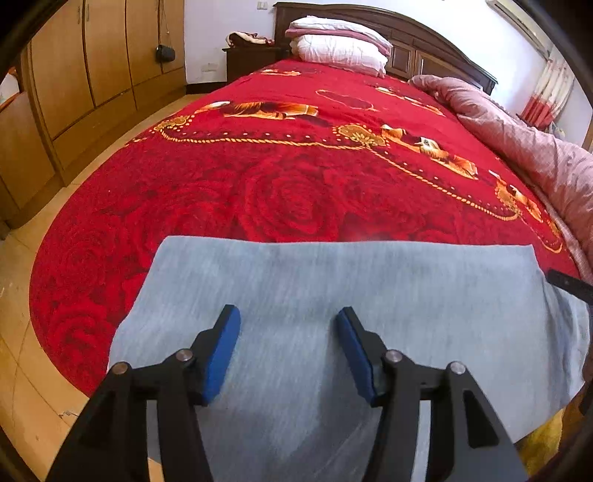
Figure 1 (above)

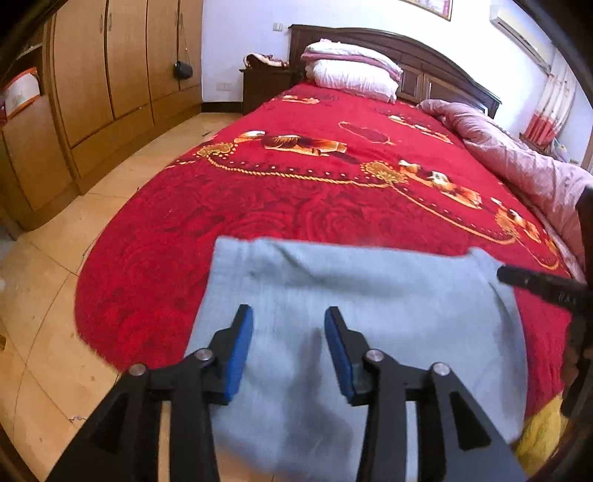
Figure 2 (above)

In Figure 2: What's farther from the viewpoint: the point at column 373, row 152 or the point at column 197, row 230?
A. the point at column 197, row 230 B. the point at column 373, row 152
B
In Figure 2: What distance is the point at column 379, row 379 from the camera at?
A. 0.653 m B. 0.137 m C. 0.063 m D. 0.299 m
C
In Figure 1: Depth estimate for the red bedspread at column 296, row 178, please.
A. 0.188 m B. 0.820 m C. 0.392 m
A
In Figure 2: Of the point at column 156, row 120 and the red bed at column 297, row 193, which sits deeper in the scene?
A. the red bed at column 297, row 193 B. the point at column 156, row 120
B
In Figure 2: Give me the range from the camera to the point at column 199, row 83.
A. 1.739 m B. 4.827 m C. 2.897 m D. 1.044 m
A
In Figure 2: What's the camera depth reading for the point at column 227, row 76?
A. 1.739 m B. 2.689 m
A
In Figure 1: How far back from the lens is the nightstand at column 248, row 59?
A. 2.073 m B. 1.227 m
B
